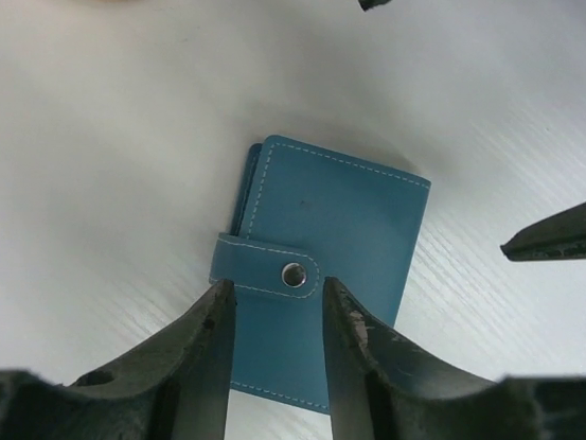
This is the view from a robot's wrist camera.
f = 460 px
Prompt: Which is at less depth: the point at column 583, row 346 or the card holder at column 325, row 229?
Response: card holder at column 325, row 229

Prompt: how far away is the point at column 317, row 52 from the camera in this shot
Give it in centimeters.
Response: 20.4

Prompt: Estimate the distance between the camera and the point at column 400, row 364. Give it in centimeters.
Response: 8.0

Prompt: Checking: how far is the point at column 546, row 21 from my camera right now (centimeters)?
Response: 21.1

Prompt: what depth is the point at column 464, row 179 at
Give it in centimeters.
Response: 21.0

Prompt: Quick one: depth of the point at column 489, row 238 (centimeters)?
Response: 21.1

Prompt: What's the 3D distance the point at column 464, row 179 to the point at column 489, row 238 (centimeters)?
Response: 2.9

